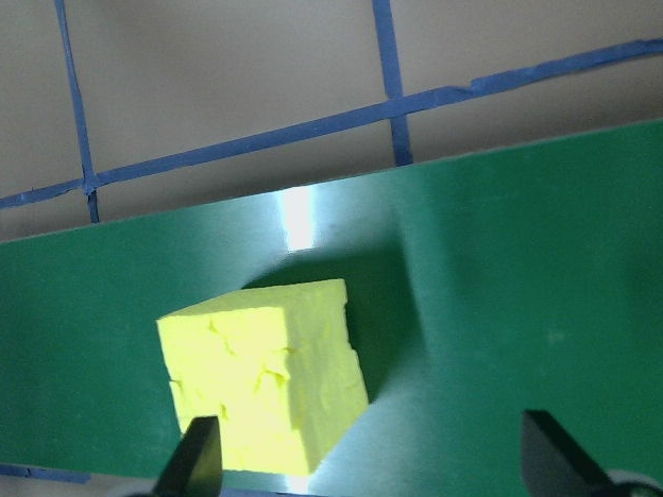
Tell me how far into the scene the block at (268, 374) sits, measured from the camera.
18.1 centimeters
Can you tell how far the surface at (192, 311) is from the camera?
20.1 centimeters
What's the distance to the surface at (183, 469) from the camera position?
11.6 centimeters
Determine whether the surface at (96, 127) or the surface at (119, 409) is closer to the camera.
The surface at (119, 409)
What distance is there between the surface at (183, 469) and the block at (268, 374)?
6.6 centimeters
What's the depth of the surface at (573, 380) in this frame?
19.0 centimeters
